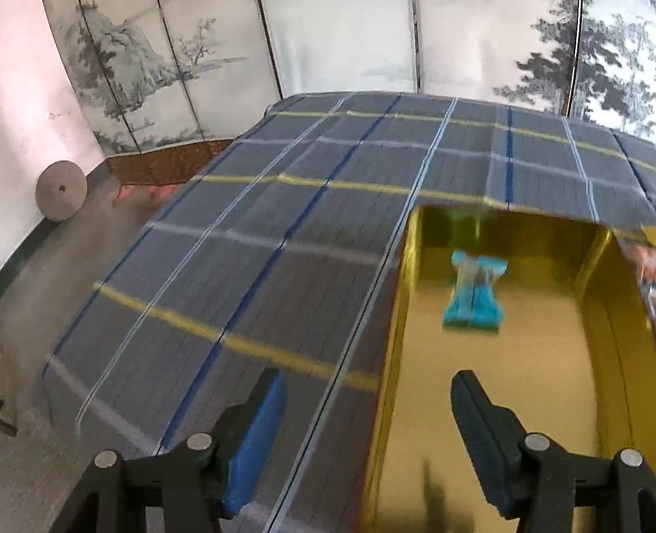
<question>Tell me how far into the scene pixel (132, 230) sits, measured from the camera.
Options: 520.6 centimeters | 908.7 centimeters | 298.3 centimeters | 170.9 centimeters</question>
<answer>170.9 centimeters</answer>
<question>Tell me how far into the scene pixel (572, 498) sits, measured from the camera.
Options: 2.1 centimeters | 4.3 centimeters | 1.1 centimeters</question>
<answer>4.3 centimeters</answer>
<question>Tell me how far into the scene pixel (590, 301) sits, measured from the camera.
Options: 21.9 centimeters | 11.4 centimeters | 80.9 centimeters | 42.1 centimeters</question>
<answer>21.9 centimeters</answer>
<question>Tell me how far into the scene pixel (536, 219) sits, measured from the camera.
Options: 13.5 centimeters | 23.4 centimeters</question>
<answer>23.4 centimeters</answer>
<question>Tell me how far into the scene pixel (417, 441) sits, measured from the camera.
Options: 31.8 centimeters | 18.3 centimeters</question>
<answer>18.3 centimeters</answer>
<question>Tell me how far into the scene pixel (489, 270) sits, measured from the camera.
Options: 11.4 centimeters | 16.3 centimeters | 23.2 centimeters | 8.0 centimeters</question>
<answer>23.2 centimeters</answer>
